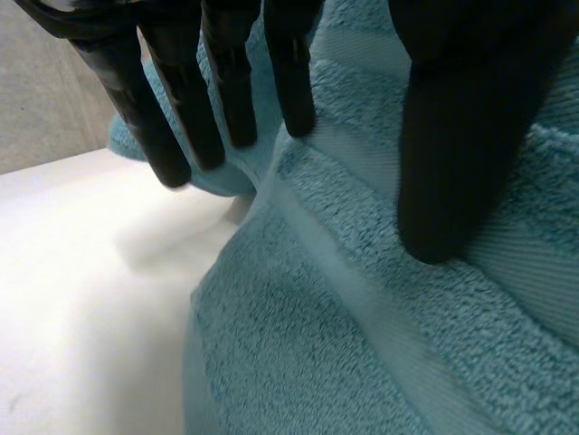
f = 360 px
Operator: Depth to the surface at (x=91, y=97), please.
Robot: around 59.1 centimetres
Operator: the surface at (x=9, y=101) vs the surface at (x=68, y=202), which is further away
Robot: the surface at (x=9, y=101)
Operator: Farther one, the surface at (x=61, y=71) or the surface at (x=71, y=198)?
Robot: the surface at (x=61, y=71)
Operator: Say the depth of the surface at (x=54, y=186).
Robot: around 49.8 centimetres
Operator: What's the camera depth reading for the surface at (x=33, y=186)?
Robot: around 50.0 centimetres
